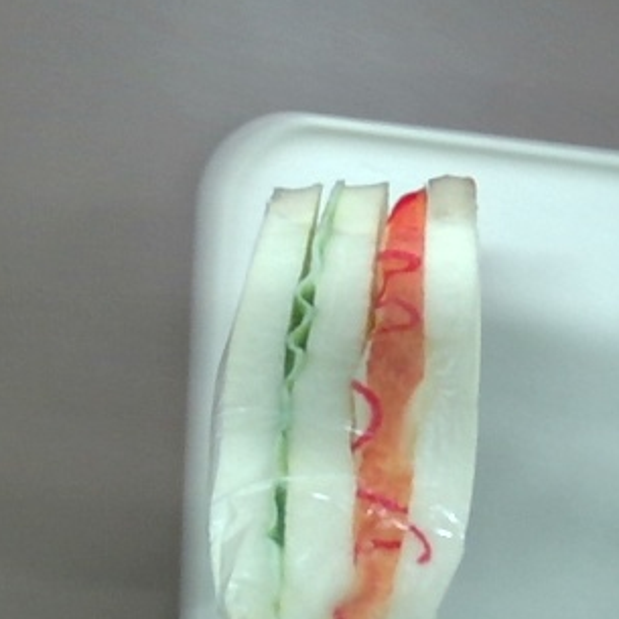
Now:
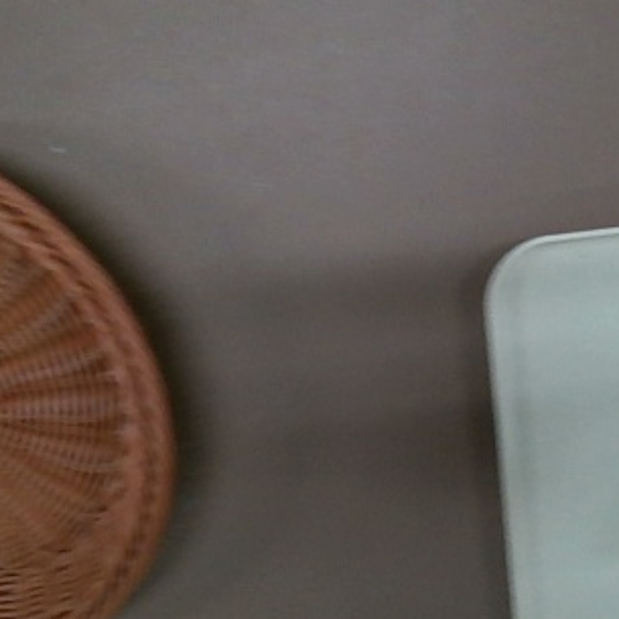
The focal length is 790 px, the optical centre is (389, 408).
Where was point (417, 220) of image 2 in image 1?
[142, 55]
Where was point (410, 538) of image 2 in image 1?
[69, 527]
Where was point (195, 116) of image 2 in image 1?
out of view
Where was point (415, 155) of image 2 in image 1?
out of view
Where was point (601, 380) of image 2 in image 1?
hidden
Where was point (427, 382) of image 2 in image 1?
[122, 304]
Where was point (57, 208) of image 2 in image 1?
out of view
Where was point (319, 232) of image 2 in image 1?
out of view
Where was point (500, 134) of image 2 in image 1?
out of view
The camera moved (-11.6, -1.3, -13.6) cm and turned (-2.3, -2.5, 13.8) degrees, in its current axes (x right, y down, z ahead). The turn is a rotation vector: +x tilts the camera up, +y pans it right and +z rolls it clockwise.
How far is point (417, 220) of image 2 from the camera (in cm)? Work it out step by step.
Match in image 1: (142, 55)
Lens distortion: small
Without the rotation = (142, 55) rotated by (2.3, 2.5, -13.8) degrees = (95, 88)
Shift in x = 95 - 417 = -322 px
Pixels from centre = 95 - 389 = -294 px
Depth = (focal length * move right - pixels from centre * move ahead) / shift = (790 * (-11.6) - (-294) * (-13.6)) / (-322) = (-9164 - 3998.4) / (-322) = -13162.4 / (-322) = 40.9 cm
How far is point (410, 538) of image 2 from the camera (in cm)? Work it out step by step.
Match in image 1: (69, 527)
Lens distortion: small
Without the rotation = (69, 527) rotated by (2.3, 2.5, -13.8) degrees = (143, 560)
Shift in x = 143 - 410 = -267 px
Pixels from centre = 143 - 389 = -246 px
Depth = (focal length * move right - pixels from centre * move ahead) / shift = (790 * (-11.6) - (-246) * (-13.6)) / (-267) = (-9164 - 3345.6) / (-267) = -12509.6 / (-267) = 46.9 cm
